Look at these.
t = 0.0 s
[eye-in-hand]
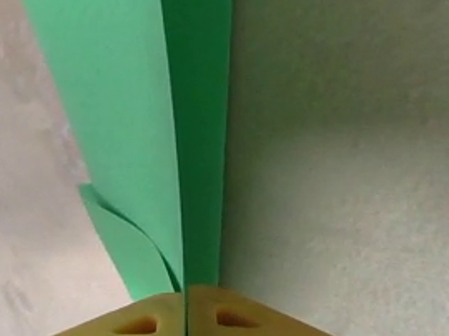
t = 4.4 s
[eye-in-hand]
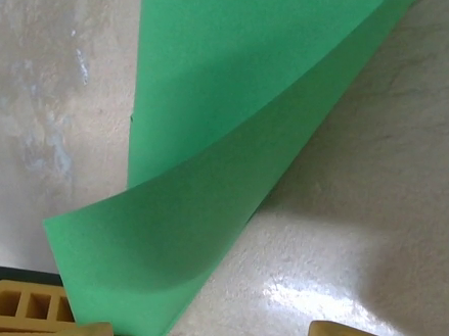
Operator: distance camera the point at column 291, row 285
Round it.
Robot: 11 centimetres
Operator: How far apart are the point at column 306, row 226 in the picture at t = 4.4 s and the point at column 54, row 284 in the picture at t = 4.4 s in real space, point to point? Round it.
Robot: 10 centimetres
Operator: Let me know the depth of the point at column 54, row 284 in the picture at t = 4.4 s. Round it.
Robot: 15 centimetres
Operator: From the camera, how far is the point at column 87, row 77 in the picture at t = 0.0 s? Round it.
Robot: 17 centimetres
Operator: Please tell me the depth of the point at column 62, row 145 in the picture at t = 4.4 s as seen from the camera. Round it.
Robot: 17 centimetres
